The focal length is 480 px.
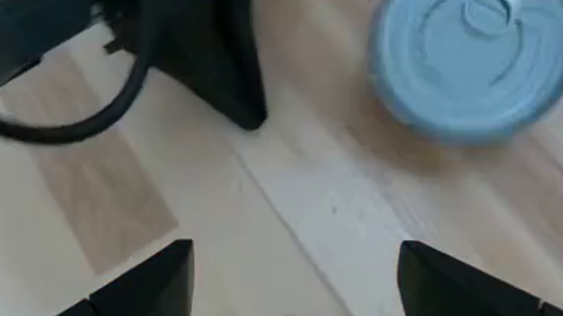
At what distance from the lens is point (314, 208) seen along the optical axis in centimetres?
23.5

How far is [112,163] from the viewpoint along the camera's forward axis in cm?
24.5

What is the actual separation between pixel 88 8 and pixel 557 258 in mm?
224

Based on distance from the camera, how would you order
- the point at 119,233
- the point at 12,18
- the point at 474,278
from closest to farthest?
the point at 474,278
the point at 12,18
the point at 119,233

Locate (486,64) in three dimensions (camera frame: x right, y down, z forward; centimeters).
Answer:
(8.8, -4.0, 21.4)

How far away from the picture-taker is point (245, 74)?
23.1 cm

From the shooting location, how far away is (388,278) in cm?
22.2

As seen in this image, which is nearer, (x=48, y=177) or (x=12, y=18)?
(x=12, y=18)

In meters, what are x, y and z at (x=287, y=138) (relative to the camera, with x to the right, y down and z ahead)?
(0.003, -0.010, 0.248)

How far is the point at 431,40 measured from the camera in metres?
0.217

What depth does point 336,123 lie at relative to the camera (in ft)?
0.818

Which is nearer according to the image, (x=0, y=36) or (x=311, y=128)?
(x=0, y=36)

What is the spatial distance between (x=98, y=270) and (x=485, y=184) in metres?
0.192

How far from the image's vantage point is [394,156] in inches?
9.55

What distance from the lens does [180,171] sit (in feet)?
0.797

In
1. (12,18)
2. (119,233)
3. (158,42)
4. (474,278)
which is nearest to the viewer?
(474,278)

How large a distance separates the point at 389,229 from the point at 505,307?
0.523ft

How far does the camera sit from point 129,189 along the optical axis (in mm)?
240

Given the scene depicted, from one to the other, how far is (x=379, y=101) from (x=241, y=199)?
8.8 centimetres

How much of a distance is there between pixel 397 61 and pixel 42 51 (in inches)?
5.74

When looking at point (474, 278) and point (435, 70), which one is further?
point (435, 70)

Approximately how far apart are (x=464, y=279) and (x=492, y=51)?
15.7cm

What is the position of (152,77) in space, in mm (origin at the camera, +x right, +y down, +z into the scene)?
(-71, -44, 262)
